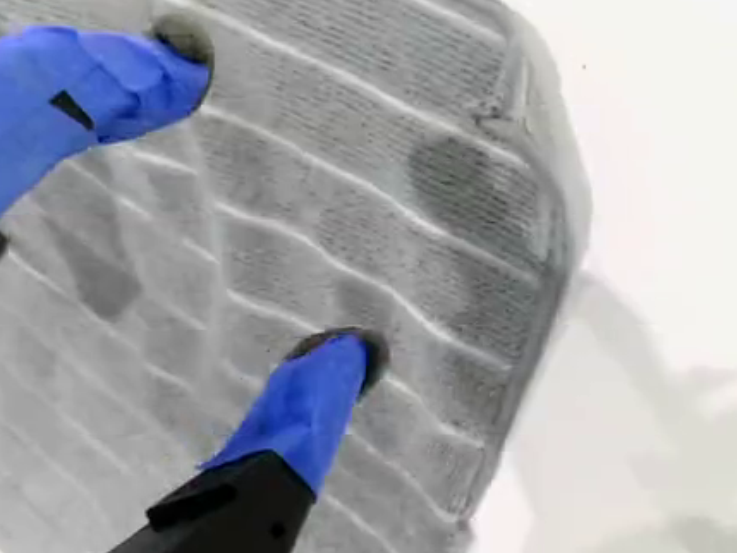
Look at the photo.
> The spot at (578, 232) and the spot at (514, 536): which of them is farther from the lens?
A: the spot at (578, 232) B: the spot at (514, 536)
B
> The spot at (502, 442) and the spot at (483, 54): which of them is farther from the lens?
A: the spot at (502, 442) B: the spot at (483, 54)
A
> The spot at (483, 54) is how far from the spot at (578, 232)?
A: 16 cm B: 5 cm C: 9 cm D: 3 cm
B
